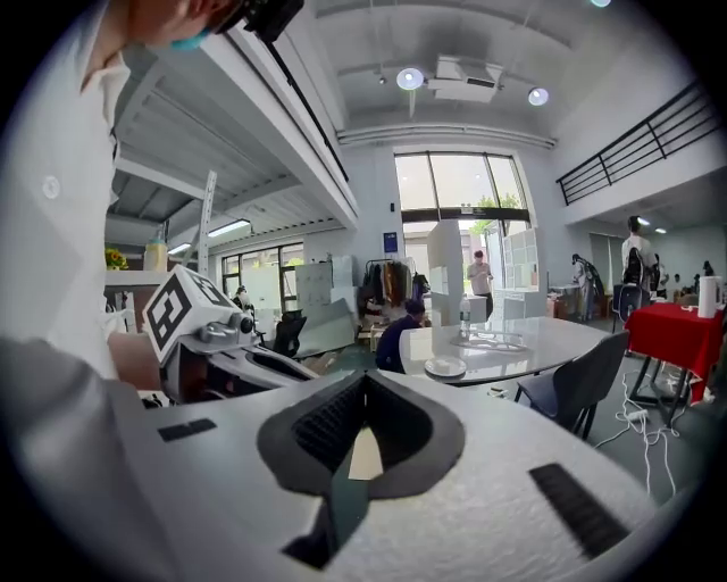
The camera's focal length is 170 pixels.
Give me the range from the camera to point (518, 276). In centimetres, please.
286.4 centimetres.
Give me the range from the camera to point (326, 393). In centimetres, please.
7.4 centimetres.
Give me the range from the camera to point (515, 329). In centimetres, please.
83.9 centimetres.
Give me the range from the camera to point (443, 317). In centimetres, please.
252.9 centimetres.
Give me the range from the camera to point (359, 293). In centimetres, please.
354.3 centimetres.
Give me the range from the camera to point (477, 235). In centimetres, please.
416.2 centimetres.
